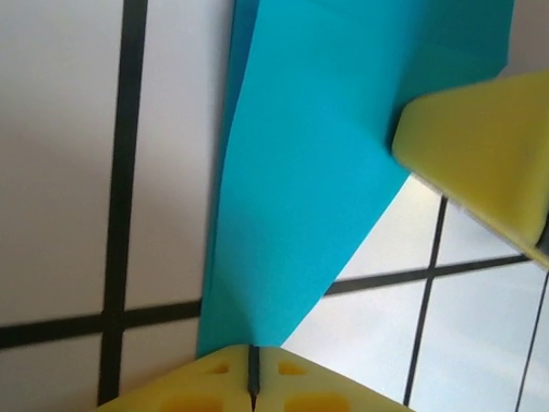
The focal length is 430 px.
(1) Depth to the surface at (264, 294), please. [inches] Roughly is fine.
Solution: 4
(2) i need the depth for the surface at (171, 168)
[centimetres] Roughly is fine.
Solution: 8
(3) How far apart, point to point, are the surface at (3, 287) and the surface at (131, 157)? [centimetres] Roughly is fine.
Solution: 3
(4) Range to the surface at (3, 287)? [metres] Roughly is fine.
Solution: 0.06
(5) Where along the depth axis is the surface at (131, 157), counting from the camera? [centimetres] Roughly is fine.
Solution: 7
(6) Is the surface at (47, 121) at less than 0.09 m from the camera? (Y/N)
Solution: Y
